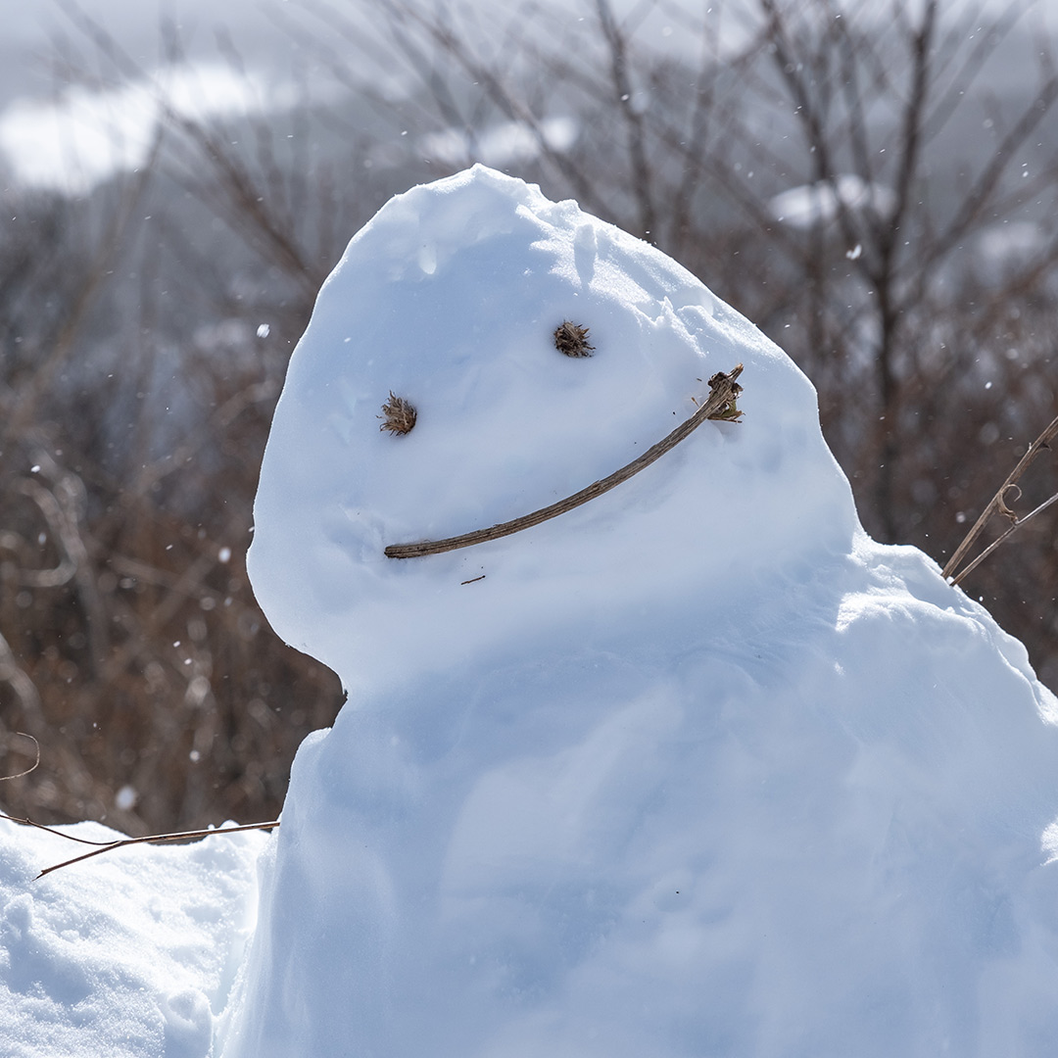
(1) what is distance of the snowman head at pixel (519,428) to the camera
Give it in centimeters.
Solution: about 73.2 cm
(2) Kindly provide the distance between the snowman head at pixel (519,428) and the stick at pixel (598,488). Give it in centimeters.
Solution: about 4.6 cm
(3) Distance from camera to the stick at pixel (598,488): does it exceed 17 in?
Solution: yes
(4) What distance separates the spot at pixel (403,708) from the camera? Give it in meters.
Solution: about 0.749 m
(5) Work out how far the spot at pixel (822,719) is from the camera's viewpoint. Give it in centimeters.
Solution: about 71.6 cm
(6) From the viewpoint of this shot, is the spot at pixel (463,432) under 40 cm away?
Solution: no
